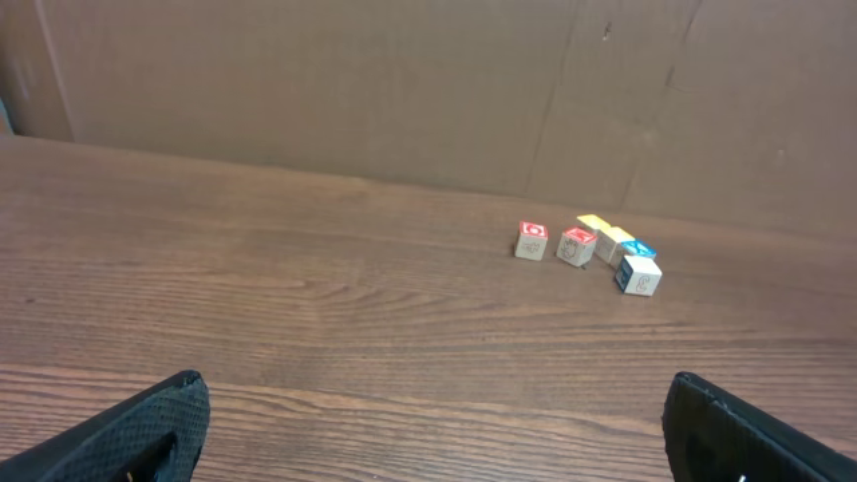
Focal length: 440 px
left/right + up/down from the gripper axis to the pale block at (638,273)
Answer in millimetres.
The gripper should go 209 millimetres to the right and 148 millimetres down.
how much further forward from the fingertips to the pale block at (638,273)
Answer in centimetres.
The pale block at (638,273) is 30.7 centimetres ahead.
